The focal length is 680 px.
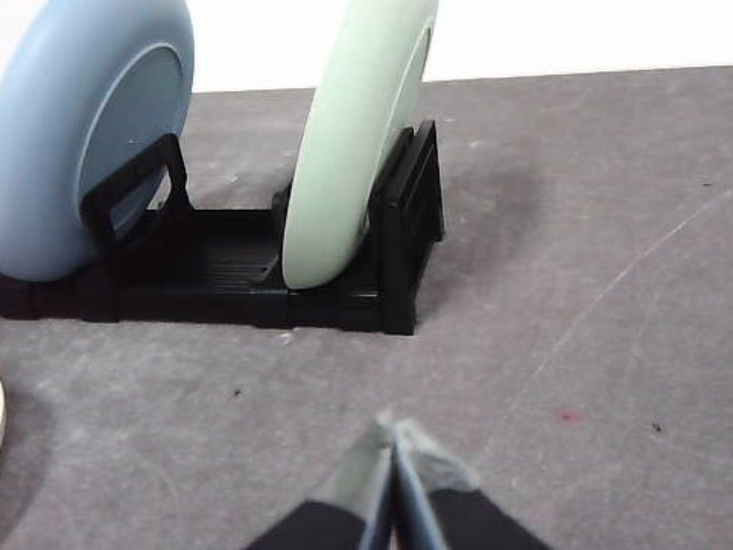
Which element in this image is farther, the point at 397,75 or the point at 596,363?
the point at 596,363

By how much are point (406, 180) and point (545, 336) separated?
10.8cm

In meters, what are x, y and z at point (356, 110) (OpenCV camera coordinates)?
(-0.004, -0.068, 0.287)

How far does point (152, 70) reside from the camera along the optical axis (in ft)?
1.30

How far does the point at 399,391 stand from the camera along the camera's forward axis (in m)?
0.33

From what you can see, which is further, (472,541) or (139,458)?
(139,458)

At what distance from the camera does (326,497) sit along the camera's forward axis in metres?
0.10

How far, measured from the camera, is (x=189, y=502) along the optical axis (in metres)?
0.28

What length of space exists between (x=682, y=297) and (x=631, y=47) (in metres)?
0.43

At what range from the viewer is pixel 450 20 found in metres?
0.73

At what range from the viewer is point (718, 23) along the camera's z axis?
0.68 meters

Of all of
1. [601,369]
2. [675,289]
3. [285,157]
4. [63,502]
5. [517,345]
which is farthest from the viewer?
[285,157]

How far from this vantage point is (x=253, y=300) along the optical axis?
1.266ft

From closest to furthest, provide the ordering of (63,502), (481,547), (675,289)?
(481,547) → (63,502) → (675,289)

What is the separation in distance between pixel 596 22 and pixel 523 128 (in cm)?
18.4

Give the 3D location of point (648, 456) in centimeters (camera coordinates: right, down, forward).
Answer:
(11.5, 7.4, 27.4)

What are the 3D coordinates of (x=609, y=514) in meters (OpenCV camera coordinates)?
(0.092, 0.091, 0.253)

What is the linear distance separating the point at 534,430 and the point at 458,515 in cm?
21.6

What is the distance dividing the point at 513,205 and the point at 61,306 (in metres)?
0.30

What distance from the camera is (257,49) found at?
2.641 feet

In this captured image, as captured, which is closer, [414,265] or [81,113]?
[81,113]

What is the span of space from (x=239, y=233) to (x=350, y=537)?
0.41 metres

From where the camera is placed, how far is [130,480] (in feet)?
0.99
